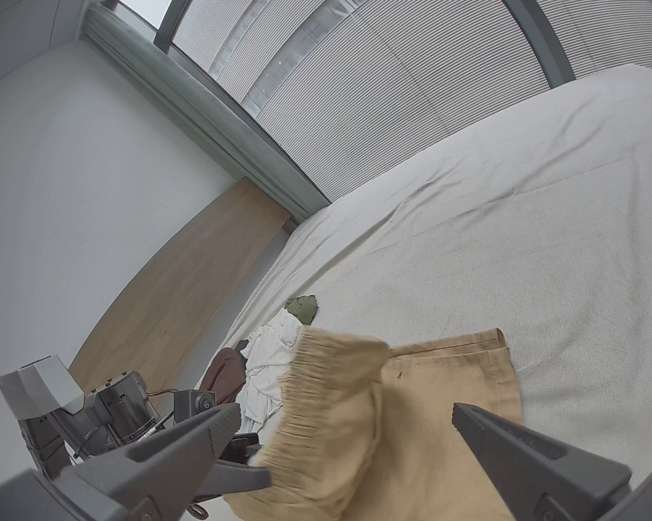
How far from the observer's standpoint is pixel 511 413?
136mm

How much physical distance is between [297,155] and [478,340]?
54.20 inches

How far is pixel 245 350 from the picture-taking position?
613 millimetres

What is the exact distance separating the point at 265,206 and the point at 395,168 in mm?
808

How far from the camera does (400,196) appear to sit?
68.1 cm

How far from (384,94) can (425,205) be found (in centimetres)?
76.2

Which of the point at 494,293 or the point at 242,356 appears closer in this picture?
the point at 494,293

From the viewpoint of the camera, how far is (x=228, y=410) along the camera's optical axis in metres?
0.077

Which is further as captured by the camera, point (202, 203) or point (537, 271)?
point (202, 203)

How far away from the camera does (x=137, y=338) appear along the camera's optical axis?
2.487 ft

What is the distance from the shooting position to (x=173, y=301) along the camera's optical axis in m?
0.905

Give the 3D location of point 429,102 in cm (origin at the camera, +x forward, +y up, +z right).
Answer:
(87.8, 72.8, 44.5)

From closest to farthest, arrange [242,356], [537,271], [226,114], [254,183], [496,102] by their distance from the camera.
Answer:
[537,271] < [242,356] < [496,102] < [226,114] < [254,183]

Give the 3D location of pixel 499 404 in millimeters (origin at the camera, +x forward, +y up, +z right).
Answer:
(150, -129, 161)

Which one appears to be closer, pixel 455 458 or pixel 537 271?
pixel 455 458

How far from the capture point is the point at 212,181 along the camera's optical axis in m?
1.325

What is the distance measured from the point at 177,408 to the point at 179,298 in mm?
923

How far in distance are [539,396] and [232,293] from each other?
116.5 centimetres

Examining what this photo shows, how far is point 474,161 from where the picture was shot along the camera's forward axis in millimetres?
520

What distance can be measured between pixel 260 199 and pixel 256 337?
3.340 feet

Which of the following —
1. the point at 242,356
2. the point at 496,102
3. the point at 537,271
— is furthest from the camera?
the point at 496,102

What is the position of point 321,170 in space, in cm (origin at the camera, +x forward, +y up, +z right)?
(132.4, 52.9, -2.9)

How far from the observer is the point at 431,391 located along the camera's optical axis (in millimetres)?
212
